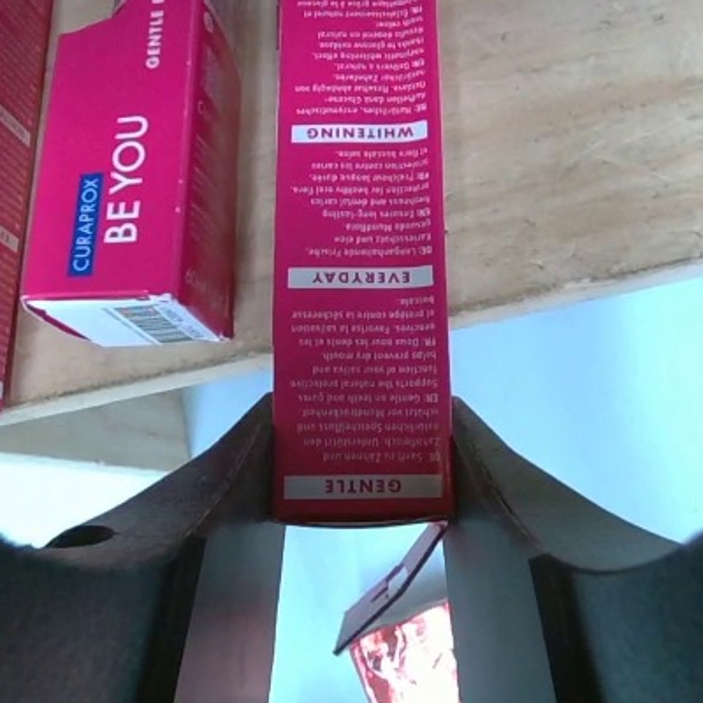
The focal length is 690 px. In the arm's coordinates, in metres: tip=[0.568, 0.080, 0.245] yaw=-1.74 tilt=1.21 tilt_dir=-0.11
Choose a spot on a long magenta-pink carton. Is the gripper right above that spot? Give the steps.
Long magenta-pink carton: at (362, 355)
Where the gripper would land: (362, 410)
Gap right in the picture ≈ 0.004 m
Gap up in the picture ≈ 0.005 m
Picture right, in the arm's axes = (cos(yaw), sin(yaw)) = (cos(-1.74), sin(-1.74)) = (-0.168, -0.986)
Picture up, in the arm's axes = (-sin(yaw), cos(yaw)) = (0.986, -0.168)
Move = gap right × picture right + gap up × picture up = 0.004 × (-0.168, -0.986) + 0.005 × (0.986, -0.168) = (0.004, -0.005) m
New position = tip + move = (0.568, 0.080) + (0.004, -0.005) = (0.572, 0.075) m
Distance to move = √(0.004² + (-0.005)²) = 0.006 m
Lined up (within 0.02 m)? 0.006 < 0.02, so yes
